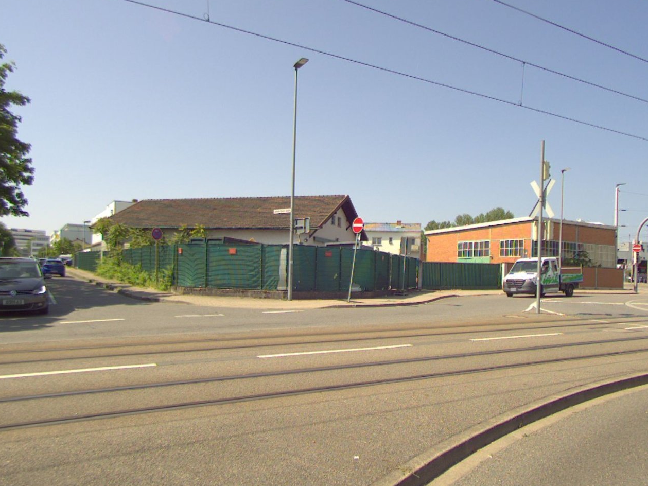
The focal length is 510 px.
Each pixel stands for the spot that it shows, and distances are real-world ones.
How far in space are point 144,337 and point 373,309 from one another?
925 centimetres

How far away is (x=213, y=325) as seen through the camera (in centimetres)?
1176

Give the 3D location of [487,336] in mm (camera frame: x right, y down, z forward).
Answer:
(3190, 1755, 9817)

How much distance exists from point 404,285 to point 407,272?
1.43 meters

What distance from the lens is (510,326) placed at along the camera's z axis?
11.7 metres

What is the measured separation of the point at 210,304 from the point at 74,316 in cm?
500

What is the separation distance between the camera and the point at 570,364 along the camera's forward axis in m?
7.12

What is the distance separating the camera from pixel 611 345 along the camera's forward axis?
29.8 ft

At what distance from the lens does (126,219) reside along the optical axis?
141ft

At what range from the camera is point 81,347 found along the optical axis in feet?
24.7

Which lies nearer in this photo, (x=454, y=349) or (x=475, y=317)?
(x=454, y=349)

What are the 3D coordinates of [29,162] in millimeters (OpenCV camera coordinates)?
(-17470, -4580, 30434)

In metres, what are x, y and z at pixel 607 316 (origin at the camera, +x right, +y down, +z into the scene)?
(8.53, 2.13, 15.13)

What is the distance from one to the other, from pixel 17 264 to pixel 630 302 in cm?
2371

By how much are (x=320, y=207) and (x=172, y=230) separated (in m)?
12.6

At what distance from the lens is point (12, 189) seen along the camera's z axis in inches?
1151

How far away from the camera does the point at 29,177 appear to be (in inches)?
1194

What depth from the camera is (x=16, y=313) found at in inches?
533

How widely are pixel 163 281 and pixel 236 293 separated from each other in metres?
4.75

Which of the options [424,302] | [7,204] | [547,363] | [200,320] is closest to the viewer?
[547,363]

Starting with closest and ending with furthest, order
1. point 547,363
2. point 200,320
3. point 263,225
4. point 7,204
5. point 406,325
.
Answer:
1. point 547,363
2. point 406,325
3. point 200,320
4. point 7,204
5. point 263,225

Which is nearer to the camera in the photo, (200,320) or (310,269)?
(200,320)

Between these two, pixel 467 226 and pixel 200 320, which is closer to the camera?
pixel 200 320
